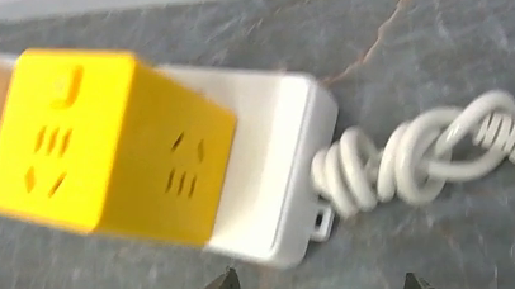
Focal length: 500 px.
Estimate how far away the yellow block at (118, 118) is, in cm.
16.0
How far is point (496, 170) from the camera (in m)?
0.198
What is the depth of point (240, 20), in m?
0.260
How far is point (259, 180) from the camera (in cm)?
20.2
